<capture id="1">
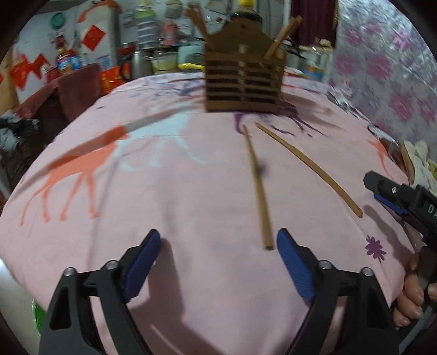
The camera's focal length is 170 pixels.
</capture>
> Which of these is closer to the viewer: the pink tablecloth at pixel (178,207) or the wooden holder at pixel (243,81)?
The pink tablecloth.
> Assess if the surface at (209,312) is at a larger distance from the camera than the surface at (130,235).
No.
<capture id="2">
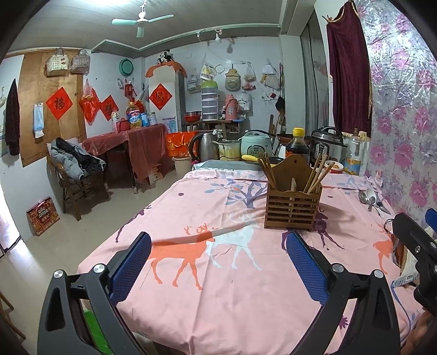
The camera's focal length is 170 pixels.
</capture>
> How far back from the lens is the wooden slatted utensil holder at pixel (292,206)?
41.0cm.
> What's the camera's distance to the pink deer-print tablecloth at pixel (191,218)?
50.7cm.
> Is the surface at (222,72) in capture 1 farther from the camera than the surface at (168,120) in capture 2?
No.
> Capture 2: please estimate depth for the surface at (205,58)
220.1cm.
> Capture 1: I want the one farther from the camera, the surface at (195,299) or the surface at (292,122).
The surface at (292,122).
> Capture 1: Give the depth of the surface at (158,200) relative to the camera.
14.9cm.
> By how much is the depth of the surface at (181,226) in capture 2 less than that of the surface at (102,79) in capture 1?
86.6cm.
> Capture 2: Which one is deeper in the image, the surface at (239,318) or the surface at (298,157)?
The surface at (298,157).
